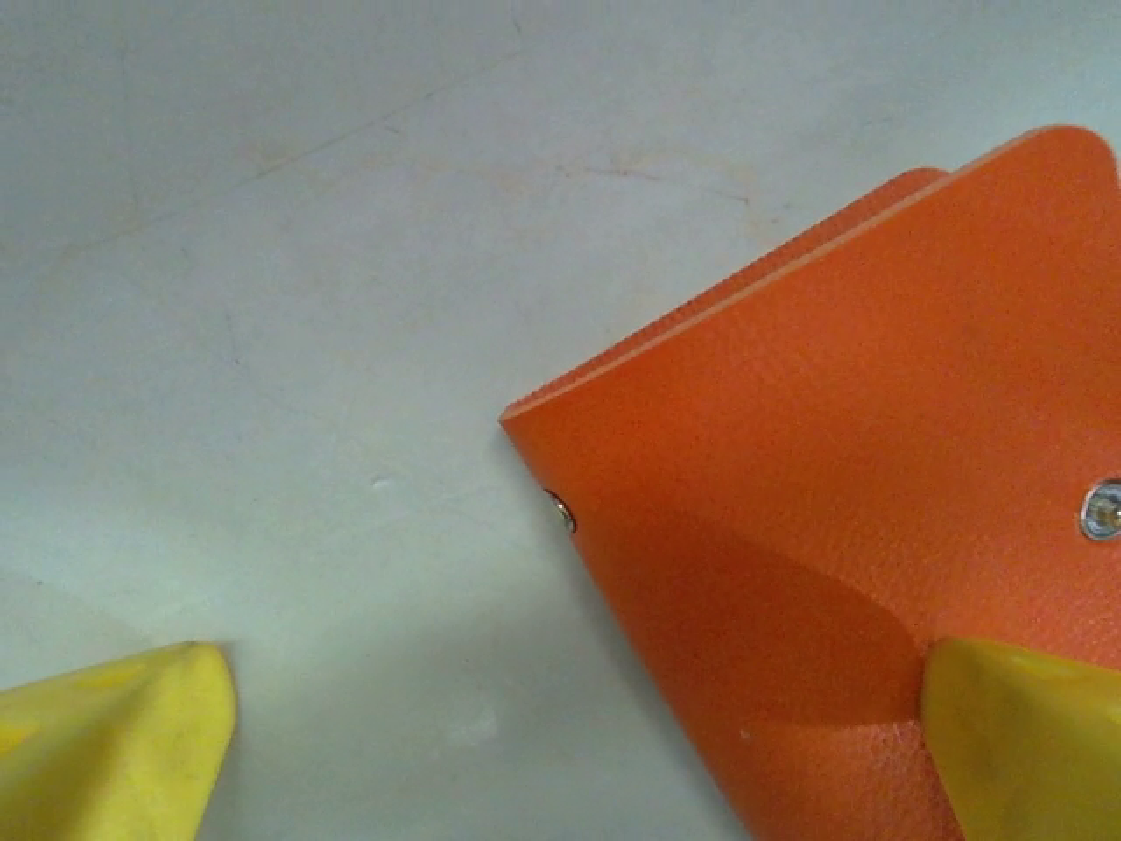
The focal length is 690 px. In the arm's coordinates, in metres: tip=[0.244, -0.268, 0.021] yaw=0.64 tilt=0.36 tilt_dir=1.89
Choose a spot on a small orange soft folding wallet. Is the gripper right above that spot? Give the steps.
Small orange soft folding wallet: at (824, 473)
Spot straight below the gripper: (568, 660)
Gap right in the image ≈ 0.030 m
Gap up in the image ≈ 0.029 m
Image right, in the arm's axes = (cos(yaw), sin(yaw)) = (cos(0.64), sin(0.64)) = (0.802, 0.597)
Image up, in the arm's axes = (-sin(yaw), cos(yaw)) = (-0.597, 0.802)
Move = gap right × image right + gap up × image up = 0.030 × (0.802, 0.597) + 0.029 × (-0.597, 0.802) = (0.007, 0.041) m
Goal = tip + move = (0.244, -0.268) + (0.007, 0.041) = (0.251, -0.227) m
Length of the move = √(0.007² + 0.041²) = 0.042 m
Lined up (within 0.02 m)? 0.042 ≥ 0.02, so no
